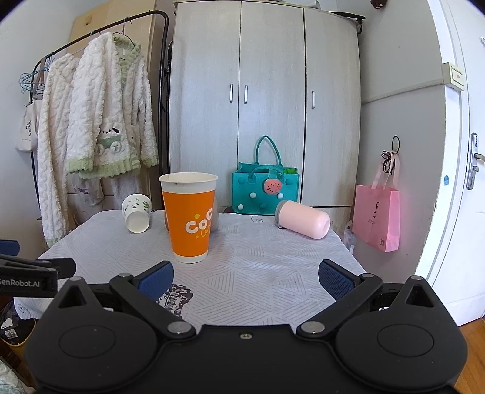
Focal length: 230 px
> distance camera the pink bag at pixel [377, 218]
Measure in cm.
around 87.0 cm
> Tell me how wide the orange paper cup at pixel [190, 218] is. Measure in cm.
around 7.2 cm
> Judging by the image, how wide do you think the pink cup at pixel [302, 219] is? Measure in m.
around 0.059 m
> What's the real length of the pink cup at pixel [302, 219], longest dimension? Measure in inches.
around 4.8 in
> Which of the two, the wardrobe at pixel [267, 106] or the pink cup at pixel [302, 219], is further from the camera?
the wardrobe
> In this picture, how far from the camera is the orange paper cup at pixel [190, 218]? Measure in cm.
around 31.8 cm
